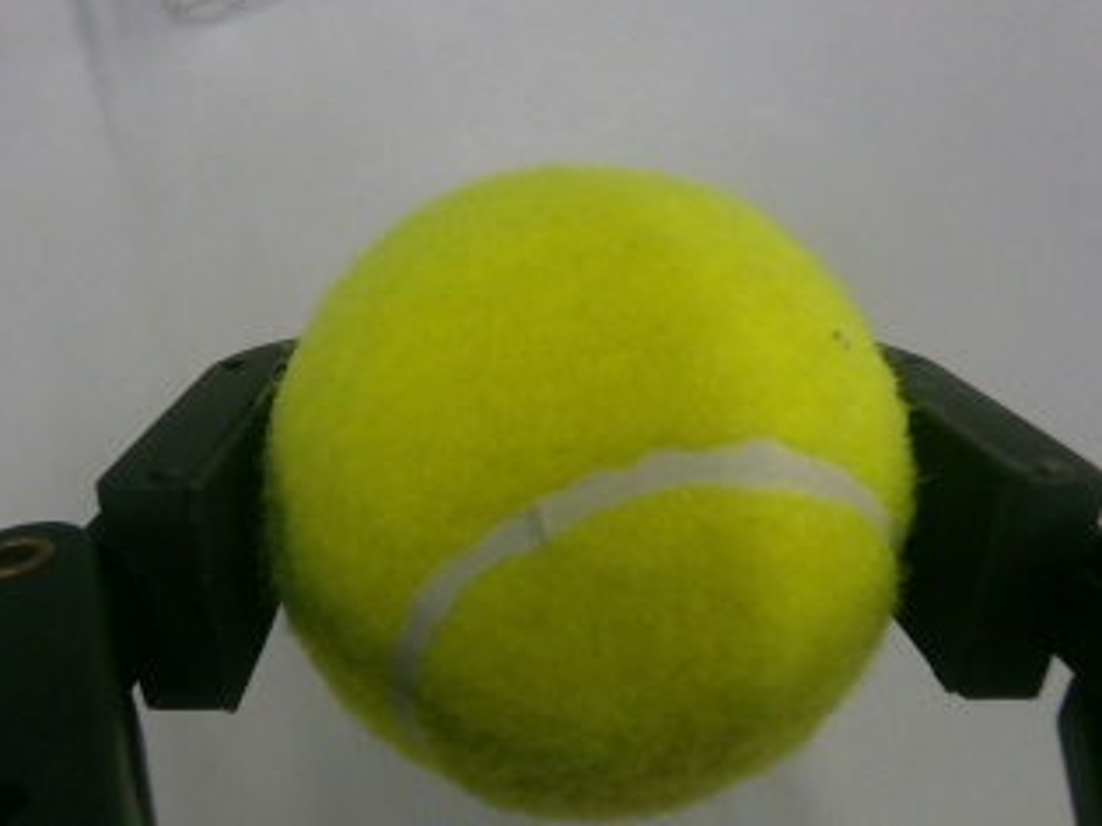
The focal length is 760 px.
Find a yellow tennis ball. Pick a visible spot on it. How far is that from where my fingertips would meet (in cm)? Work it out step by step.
Where the fingertips would meet: at (569, 449), depth ≈ 11.2 cm
Yellow tennis ball: at (589, 463), depth ≈ 6.3 cm
Forward = object depth - fingertip depth = 6.3 - 11.2 = -4.9 cm
Right of the fingertips ≈ -0.2 cm
Down from the fingertips ≈ -0.2 cm
Total distance = sqrt(forward^2 + right^2 + down^2) = sqrt((-4.9)^2 + (-0.2)^2 + (-0.2)^2) = 4.9 cm
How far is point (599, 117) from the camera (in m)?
0.180
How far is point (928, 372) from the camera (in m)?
0.092
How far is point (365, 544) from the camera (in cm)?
6.7
